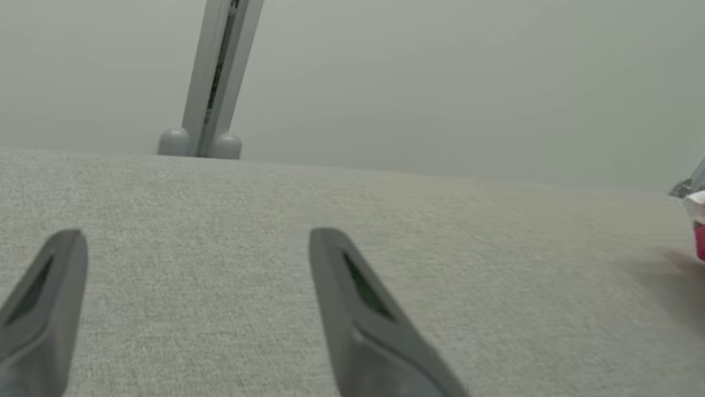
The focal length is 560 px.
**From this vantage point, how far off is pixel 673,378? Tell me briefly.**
30.8 cm, roughly.

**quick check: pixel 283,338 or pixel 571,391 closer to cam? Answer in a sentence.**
Pretty sure it's pixel 283,338.

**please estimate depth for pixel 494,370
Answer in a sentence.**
Its depth is about 26.4 cm.

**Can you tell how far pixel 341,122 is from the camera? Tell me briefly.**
Depth: 85.4 cm.

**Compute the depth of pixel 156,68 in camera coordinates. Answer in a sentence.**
It's about 68.5 cm away.

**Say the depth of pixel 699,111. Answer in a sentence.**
It's roughly 126.5 cm from the lens.

